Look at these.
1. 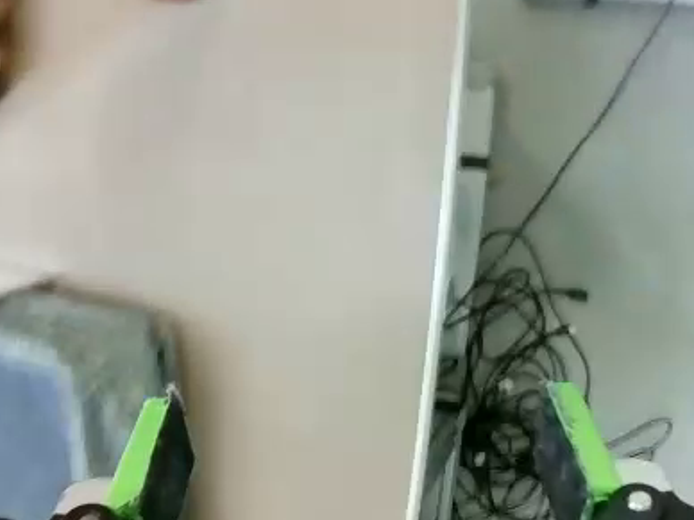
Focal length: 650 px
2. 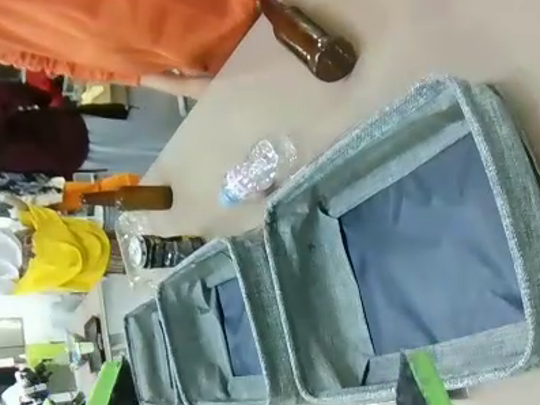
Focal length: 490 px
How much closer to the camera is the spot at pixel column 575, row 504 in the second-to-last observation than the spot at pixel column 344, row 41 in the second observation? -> 41.9cm.
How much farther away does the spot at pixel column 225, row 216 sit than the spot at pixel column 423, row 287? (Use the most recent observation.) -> 36.9cm.
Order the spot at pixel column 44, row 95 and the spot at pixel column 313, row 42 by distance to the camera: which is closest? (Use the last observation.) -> The spot at pixel column 313, row 42.
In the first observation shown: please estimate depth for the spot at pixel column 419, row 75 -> 27.5cm.
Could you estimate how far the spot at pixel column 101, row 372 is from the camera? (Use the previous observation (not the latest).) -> 26.8cm.
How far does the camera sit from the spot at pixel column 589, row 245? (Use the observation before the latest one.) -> 107.5cm.
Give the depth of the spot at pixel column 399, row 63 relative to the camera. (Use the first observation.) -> 27.7cm.
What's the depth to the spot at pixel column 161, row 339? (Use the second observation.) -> 107.5cm.
